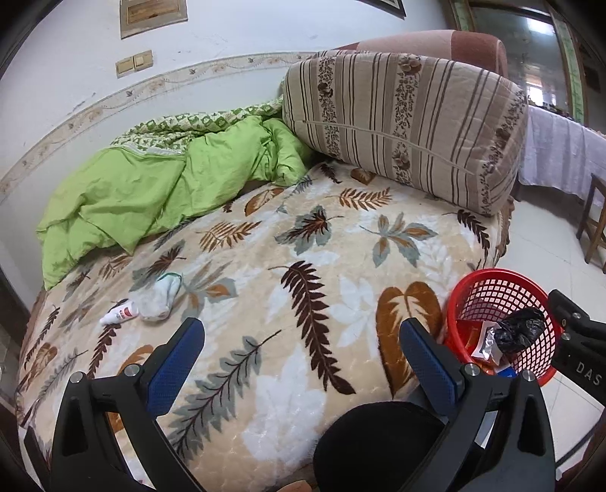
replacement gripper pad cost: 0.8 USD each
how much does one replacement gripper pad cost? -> One replacement gripper pad costs 0.8 USD.
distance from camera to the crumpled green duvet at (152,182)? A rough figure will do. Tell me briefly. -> Around 0.58 m.
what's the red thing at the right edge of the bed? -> a red plastic basket/bin
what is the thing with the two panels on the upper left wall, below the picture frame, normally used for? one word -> switching
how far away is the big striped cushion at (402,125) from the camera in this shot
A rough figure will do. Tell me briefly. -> Its depth is about 0.47 m.
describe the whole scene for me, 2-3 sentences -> A bedroom-type space with a bed covered in a leaf-print sheet, a crumpled green cover at the back left and a striped bolster-like bundle at the back right. A plastic basket with bits of rubbish sits at the right side, and dark gripper jaws with blue pads reach in from the bottom. Behind it there's a white wall with a decorative border and a table with a pale cloth.
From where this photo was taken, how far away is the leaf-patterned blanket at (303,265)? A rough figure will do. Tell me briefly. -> 0.39 m.
